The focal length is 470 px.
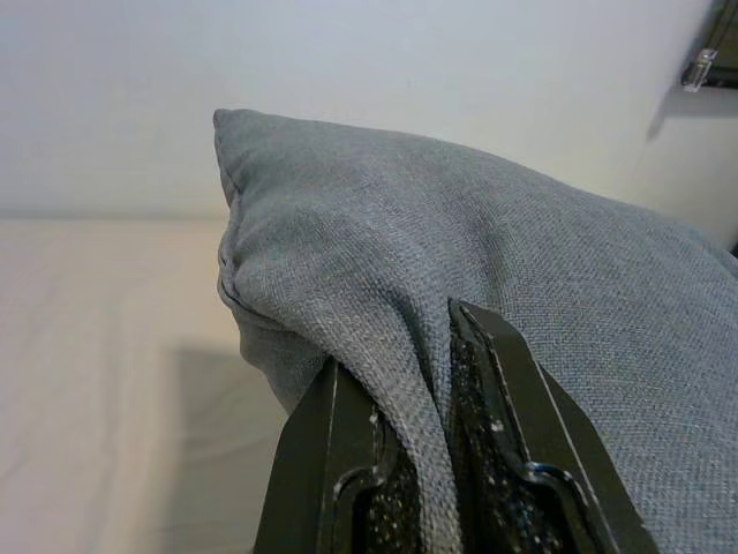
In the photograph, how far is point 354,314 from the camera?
8.2cm

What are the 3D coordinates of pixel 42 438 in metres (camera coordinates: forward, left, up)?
(0.472, 0.330, -0.158)

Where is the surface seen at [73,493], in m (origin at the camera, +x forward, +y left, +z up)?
(0.432, 0.273, -0.195)

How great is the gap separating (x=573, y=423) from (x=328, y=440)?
3.4 centimetres

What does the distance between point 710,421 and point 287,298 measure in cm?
8.6

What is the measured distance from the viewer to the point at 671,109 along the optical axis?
3.340ft

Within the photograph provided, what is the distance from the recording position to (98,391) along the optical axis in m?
0.529

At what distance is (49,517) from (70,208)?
58.9 cm

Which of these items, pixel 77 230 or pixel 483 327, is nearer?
pixel 483 327

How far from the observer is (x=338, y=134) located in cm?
21.5

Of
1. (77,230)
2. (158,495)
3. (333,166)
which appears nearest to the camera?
(333,166)

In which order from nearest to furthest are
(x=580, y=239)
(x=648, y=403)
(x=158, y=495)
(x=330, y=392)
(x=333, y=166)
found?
(x=330, y=392) → (x=648, y=403) → (x=580, y=239) → (x=333, y=166) → (x=158, y=495)

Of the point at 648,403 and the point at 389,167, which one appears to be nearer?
the point at 648,403

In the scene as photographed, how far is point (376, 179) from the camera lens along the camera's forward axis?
5.67 inches

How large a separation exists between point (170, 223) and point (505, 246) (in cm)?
83.9

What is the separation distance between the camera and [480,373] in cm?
7.2

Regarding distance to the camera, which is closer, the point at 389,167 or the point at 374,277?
the point at 374,277

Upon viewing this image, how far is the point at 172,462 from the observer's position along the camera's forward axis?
47.2cm

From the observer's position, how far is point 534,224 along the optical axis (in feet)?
0.435

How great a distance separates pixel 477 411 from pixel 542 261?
64 millimetres

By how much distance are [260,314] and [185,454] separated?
0.443 metres

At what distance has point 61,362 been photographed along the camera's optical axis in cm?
55.6

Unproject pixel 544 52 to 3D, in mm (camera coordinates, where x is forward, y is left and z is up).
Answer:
(867, -321, 421)
